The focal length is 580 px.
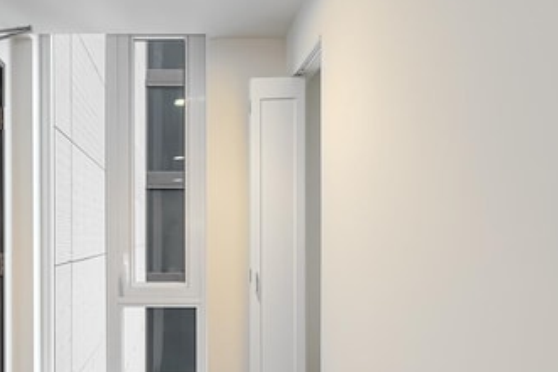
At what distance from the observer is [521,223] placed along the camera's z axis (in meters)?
1.09

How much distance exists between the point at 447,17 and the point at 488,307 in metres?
0.64

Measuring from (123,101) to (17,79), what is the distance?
65 cm

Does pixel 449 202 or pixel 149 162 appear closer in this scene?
pixel 449 202

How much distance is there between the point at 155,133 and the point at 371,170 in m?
2.01

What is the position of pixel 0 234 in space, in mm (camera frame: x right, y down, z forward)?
(-1515, 262, 2944)

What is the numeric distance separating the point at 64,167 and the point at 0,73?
0.70m

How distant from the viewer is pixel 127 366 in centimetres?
347

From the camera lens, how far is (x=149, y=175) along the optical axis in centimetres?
354

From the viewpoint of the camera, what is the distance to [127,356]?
3.47 m

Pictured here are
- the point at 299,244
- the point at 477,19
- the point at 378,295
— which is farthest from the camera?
the point at 299,244

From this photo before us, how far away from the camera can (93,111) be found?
3.56m

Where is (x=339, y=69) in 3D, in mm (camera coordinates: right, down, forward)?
(212, -427, 2264)

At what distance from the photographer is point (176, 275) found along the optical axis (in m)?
3.53

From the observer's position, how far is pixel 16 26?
300cm

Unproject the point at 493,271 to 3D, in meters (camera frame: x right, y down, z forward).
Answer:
(0.40, 0.17, 1.18)

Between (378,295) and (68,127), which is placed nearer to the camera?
(378,295)

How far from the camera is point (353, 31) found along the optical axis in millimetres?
2111

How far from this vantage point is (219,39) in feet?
11.4

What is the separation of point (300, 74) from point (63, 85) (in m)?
1.47

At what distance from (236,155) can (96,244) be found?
40.8 inches

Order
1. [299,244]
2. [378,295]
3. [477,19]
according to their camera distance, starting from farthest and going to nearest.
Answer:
[299,244], [378,295], [477,19]

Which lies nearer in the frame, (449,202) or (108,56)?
(449,202)
